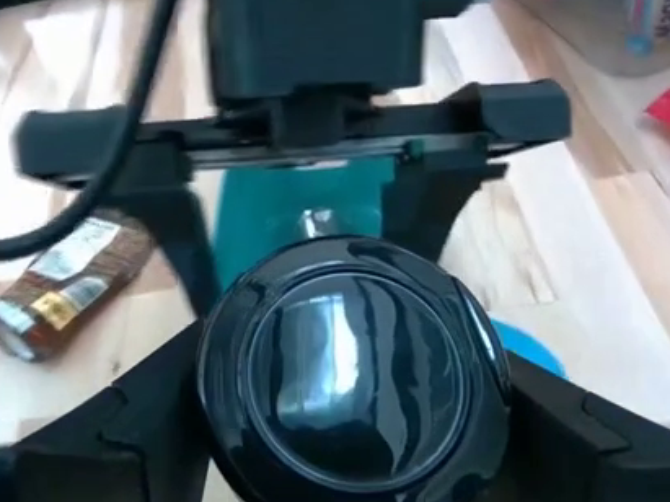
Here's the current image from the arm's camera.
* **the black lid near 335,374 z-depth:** 75 mm.
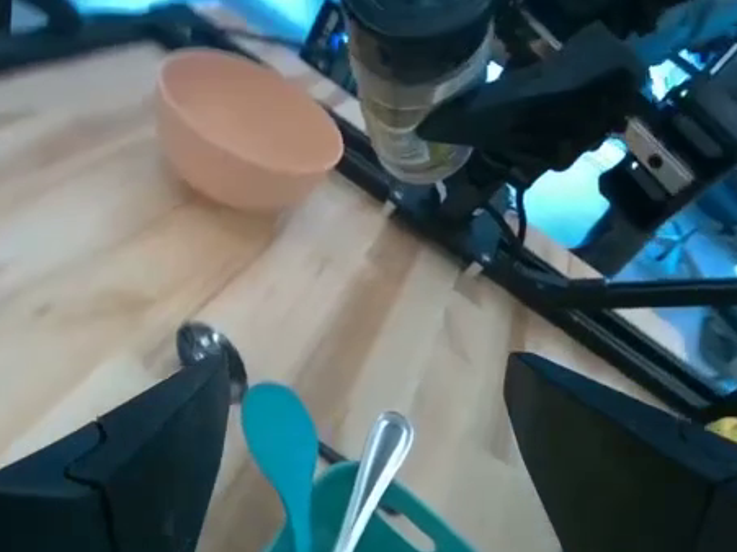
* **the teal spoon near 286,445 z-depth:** 244 mm.
